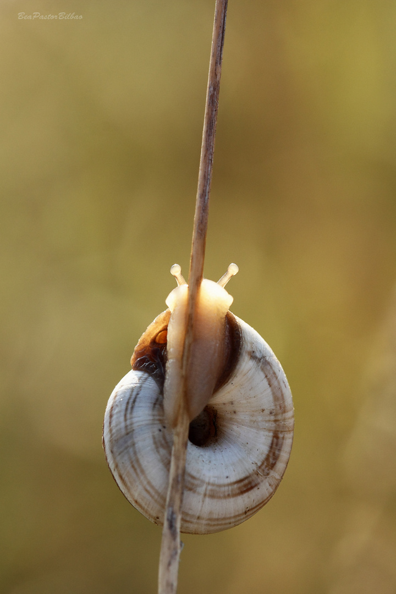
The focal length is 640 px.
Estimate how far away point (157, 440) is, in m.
0.04
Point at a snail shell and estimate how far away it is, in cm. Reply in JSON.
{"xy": [215, 434], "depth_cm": 4.8}
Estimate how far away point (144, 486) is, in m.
0.04
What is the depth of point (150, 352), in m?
0.05
